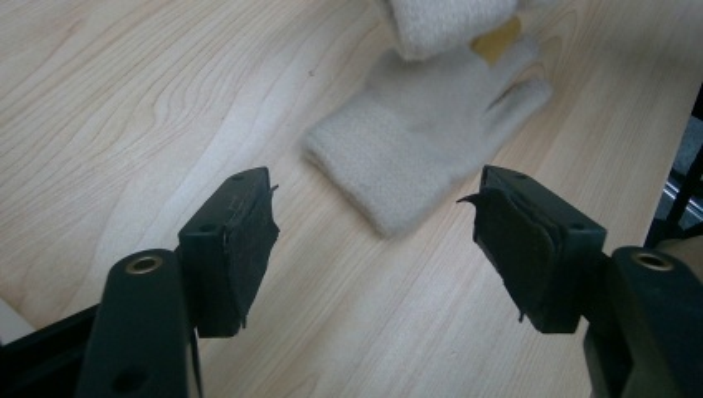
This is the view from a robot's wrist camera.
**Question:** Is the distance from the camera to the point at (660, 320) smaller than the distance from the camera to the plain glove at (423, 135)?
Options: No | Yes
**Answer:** Yes

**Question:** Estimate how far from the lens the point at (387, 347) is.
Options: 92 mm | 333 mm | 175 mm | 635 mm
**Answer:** 175 mm

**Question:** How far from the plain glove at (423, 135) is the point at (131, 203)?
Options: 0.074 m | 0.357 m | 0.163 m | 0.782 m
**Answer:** 0.163 m

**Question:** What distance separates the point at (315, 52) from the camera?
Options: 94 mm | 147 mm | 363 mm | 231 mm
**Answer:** 231 mm

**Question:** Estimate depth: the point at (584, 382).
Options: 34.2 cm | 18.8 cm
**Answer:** 18.8 cm

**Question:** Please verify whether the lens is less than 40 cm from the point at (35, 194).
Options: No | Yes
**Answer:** Yes

